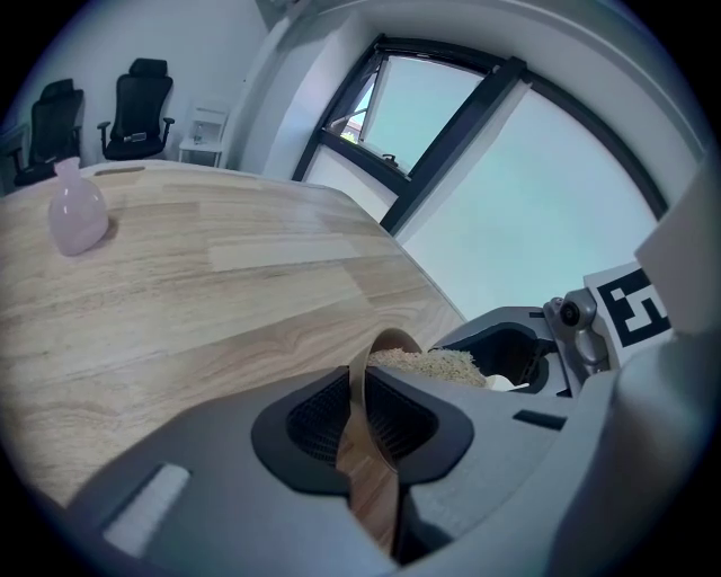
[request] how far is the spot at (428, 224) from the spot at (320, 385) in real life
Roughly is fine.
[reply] ~0.88 meters
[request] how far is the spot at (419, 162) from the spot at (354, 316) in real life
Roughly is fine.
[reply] ~0.80 meters
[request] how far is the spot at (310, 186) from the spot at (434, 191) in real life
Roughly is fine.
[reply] ~0.60 meters
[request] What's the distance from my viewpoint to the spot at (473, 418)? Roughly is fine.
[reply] ~0.04 meters
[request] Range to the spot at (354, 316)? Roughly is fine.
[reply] ~0.22 meters
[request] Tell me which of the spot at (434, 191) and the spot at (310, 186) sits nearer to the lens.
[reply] the spot at (310, 186)
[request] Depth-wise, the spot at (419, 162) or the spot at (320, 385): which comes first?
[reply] the spot at (320, 385)
